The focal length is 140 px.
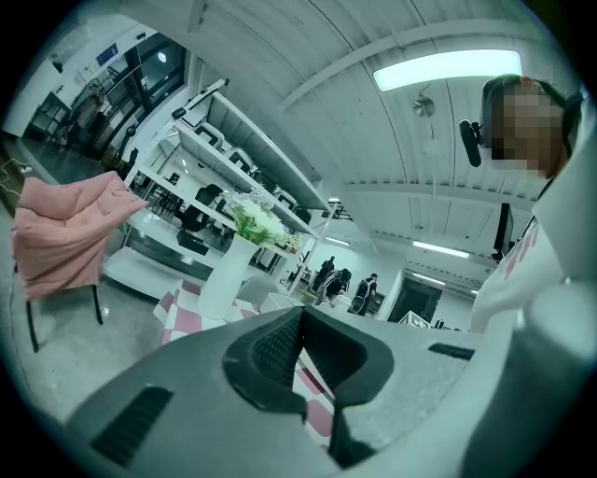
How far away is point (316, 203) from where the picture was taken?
1.995 m

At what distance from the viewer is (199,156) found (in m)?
1.202

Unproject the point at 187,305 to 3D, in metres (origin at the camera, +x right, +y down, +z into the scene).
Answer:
(-0.305, 0.187, 0.297)

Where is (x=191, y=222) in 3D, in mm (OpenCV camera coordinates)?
(-1829, -236, 2032)

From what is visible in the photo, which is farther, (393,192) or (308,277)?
(308,277)

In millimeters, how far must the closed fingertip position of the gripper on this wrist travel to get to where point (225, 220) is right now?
1275

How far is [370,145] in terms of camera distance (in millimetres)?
1771

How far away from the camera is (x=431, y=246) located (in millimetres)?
2344

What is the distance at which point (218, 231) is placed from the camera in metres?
6.066

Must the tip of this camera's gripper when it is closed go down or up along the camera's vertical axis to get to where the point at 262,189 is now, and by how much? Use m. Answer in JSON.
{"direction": "up", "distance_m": 0.507}

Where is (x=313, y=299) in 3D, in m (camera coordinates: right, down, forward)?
(0.207, 0.949, 2.025)

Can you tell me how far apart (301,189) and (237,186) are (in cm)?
83.2

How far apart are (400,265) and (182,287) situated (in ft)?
17.232

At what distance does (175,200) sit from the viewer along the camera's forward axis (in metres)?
3.685

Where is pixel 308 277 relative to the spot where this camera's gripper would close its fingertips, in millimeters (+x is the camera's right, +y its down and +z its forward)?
(357, 1803, 6093)

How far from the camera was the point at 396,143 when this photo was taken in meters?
1.494

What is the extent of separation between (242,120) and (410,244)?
4.481m

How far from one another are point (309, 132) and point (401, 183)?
5.978ft

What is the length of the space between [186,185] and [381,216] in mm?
7302

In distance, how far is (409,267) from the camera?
430.1 centimetres

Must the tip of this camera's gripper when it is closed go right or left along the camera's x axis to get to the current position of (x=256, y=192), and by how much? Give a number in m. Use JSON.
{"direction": "left", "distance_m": 0.135}

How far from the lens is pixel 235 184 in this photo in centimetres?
155.9

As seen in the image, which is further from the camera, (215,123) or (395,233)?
(395,233)

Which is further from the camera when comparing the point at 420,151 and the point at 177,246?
the point at 420,151

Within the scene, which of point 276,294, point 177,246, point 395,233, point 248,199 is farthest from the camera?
point 395,233

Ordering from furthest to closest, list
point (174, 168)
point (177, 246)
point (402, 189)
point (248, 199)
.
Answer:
point (174, 168) > point (402, 189) > point (177, 246) > point (248, 199)

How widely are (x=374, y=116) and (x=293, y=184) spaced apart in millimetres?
1400
